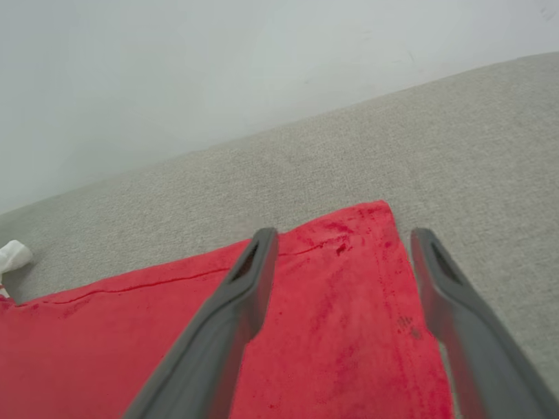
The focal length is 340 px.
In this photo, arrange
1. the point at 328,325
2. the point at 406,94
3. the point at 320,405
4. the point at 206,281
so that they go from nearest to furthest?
1. the point at 320,405
2. the point at 328,325
3. the point at 206,281
4. the point at 406,94

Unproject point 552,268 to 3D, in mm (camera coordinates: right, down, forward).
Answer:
(134, 29, 145)

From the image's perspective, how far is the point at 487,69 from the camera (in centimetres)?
33.2

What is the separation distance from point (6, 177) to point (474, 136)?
2.420 ft

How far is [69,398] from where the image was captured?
0.20 metres

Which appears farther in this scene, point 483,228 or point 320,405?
point 483,228

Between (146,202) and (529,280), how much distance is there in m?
0.31

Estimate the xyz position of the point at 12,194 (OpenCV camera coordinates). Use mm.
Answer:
(-471, -26, 674)

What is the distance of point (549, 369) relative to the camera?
0.389 ft

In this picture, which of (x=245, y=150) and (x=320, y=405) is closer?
(x=320, y=405)

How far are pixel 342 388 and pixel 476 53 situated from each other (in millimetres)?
542

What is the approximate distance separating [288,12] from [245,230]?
1.179 feet

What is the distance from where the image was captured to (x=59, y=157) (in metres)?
0.62

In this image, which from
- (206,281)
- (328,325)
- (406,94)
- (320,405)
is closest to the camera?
(320,405)

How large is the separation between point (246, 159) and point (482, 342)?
29.7 cm

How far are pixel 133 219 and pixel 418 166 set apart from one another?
246mm

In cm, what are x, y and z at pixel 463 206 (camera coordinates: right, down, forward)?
(11.3, -0.3, 19.3)

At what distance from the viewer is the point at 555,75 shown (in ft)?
0.90

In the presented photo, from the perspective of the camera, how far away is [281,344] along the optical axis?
0.17 meters

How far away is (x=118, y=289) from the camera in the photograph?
0.24m

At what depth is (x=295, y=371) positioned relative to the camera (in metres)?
0.16

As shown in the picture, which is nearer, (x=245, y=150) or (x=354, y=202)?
(x=354, y=202)

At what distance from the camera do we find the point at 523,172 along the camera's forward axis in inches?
7.67
